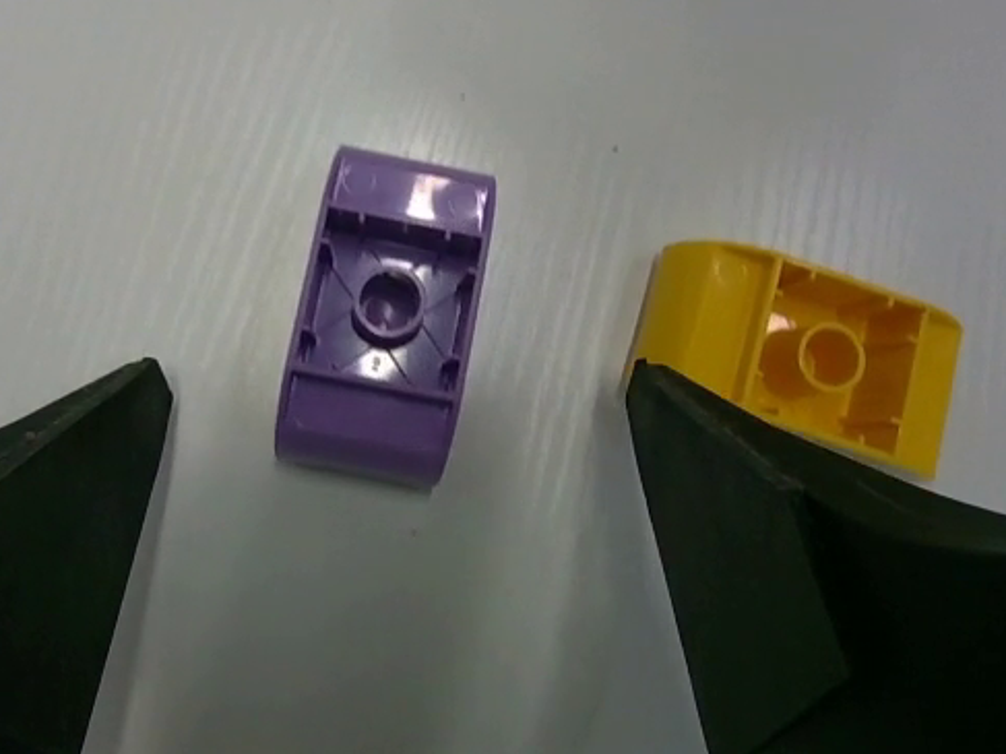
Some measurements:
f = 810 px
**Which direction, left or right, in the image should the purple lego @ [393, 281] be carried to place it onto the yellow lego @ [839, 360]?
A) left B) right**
B

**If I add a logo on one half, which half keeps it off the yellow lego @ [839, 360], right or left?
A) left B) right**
A

